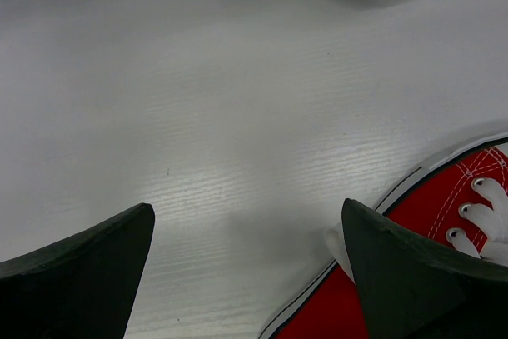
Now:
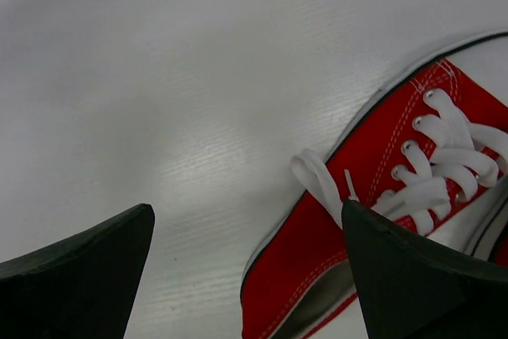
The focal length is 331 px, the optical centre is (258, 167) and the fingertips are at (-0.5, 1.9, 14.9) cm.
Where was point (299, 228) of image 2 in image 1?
[327, 306]
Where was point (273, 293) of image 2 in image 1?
out of view
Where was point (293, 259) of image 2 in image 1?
out of view
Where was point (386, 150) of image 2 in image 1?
[429, 234]
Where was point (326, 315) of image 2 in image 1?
out of view
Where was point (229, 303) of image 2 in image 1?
out of view
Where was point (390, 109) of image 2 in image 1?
[433, 190]
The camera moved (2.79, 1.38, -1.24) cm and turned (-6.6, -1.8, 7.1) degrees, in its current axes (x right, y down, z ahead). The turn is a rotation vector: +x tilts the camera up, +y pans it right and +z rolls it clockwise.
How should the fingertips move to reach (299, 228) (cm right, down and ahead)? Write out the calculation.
In image 1: (327, 306)
Lens distortion: small
With the camera's turn undone = (327, 306) rotated by (6.6, 1.8, -7.1) degrees = (349, 254)
Parallax in x = 349 - 299 = 50 px
Pixels from centre = 349 - 258 = 91 px
Depth = (focal length * move right - pixels from centre * move ahead) / parallax = (331 * 2.79 - 91 * (-1.24)) / 50 = (923.49 - (-112.84)) / 50 = 1036.33 / 50 = 20.7 cm
Right of the camera = (x - centre x) * depth / focal length = (299 - 258) * 20.7 / 331 = 2.6 cm
Down from the camera = (y - centre y) * depth / focal length = (228 - 167) * 20.7 / 331 = 3.8 cm
From the fingertips = (right, down, depth) - fingertips = (2.6, 3.8, 20.7) - (-0.5, 1.9, 14.9) = (3.1, 1.9, 5.8) cm
Would the fingertips close on that exact spot? no
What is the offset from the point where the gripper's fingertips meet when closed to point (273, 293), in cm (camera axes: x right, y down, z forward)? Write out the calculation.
In image 1: out of view, so can't triangulate
Depth ≈ 19.8 cm
Right of the camera = (x - centre x) * depth / focal length = (273 - 258) * 19.8 / 331 = 0.9 cm
Down from the camera = (y - centre y) * depth / focal length = (293 - 167) * 19.8 / 331 = 7.5 cm
From the fingertips = (right, down, depth) - fingertips = (0.9, 7.5, 19.8) - (-0.5, 1.9, 14.9) = (1.4, 5.6, 4.9) cm
Would the fingertips close on that exact spot? no
